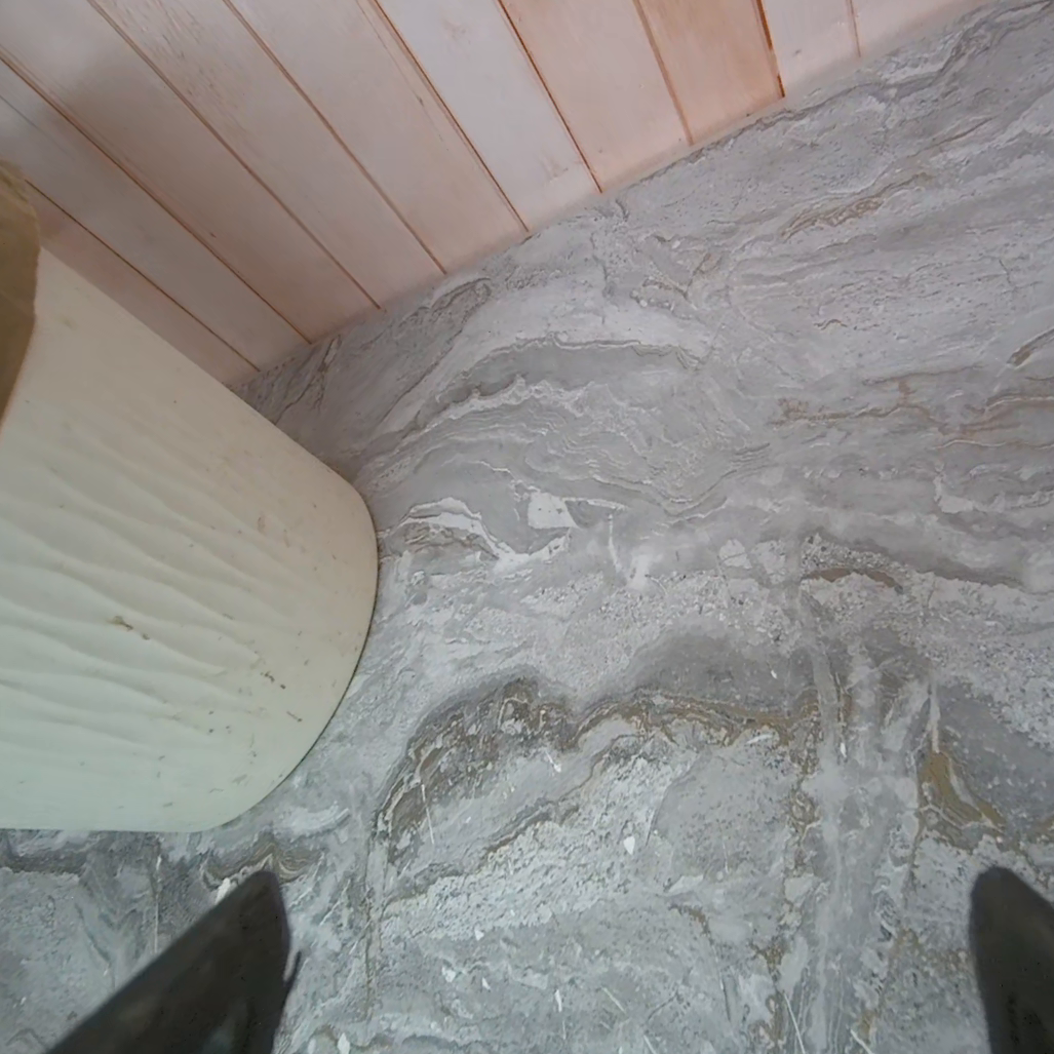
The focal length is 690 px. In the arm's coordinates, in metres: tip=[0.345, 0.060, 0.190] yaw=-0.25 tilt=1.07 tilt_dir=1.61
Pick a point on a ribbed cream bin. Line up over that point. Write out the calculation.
Ribbed cream bin: pixel (102, 670)
Going straight down, the gripper lands at: (860, 934)
Error right in the picture ~ -0.259 m
Error up in the picture ~ 0.088 m
Picture right, in the arm's axes = (cos(yaw), sin(yaw)) = (cos(-0.25), sin(-0.25)) = (0.969, -0.247)
Picture up, in the arm's axes = (-sin(yaw), cos(yaw)) = (0.247, 0.969)
Move = error right * picture right + error up * picture up = -0.259 * (0.969, -0.247) + 0.088 * (0.247, 0.969) = (-0.229, 0.149) m
New position = tip + move = (0.345, 0.060) + (-0.229, 0.149) = (0.116, 0.209) m
Distance to move = sqrt((-0.229)**2 + 0.149**2) = 0.273 m
Lined up before the move (within 0.02 m)? 0.273 >= 0.02, so no
